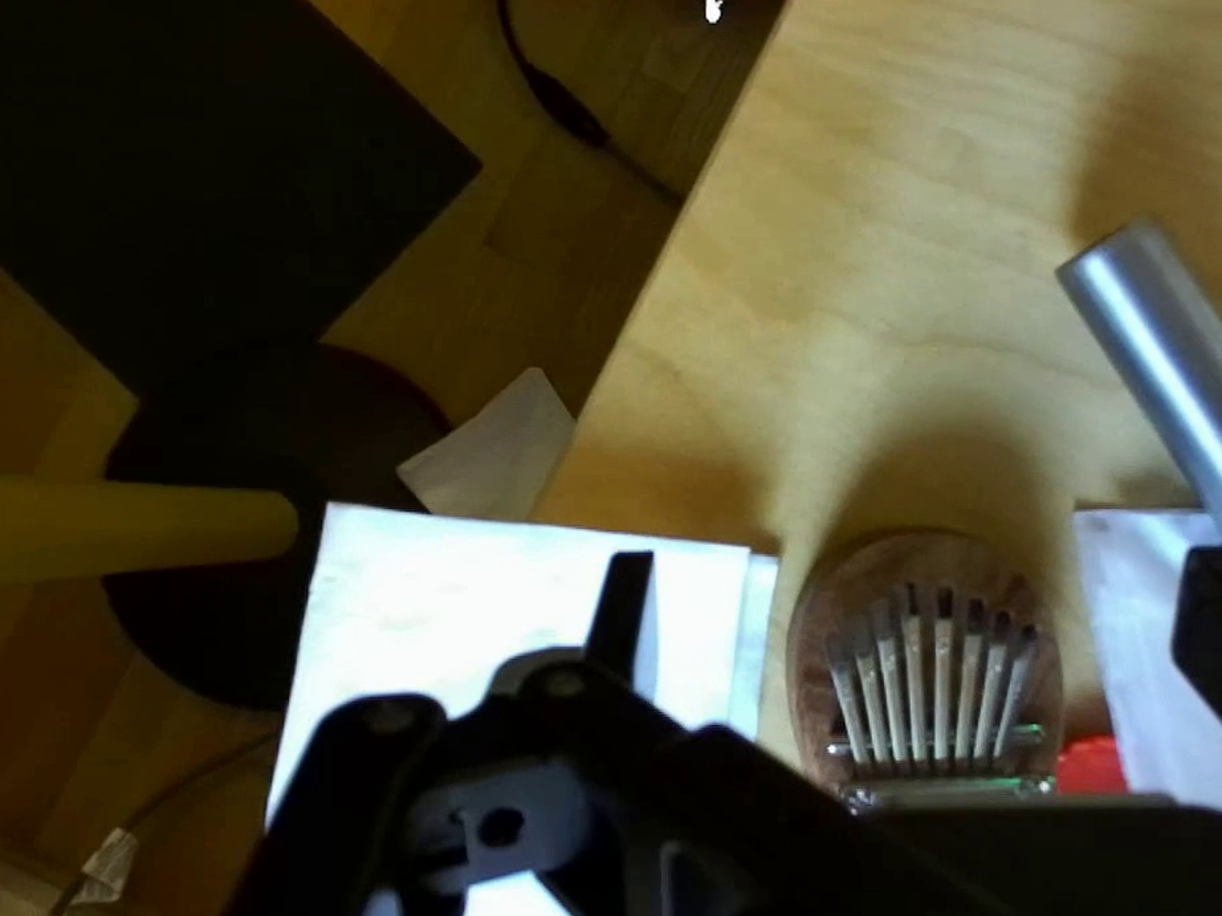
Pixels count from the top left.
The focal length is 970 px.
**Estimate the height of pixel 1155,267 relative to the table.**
Its height is 21 mm.

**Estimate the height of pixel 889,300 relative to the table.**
It's 0 mm up.

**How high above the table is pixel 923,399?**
Its height is 0 mm.

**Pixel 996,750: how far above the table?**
It's 19 mm up.

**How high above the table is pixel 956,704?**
Its height is 21 mm.

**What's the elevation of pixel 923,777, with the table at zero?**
Its height is 21 mm.

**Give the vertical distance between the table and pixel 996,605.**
It's 21 mm up.

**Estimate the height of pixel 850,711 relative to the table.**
It's 22 mm up.

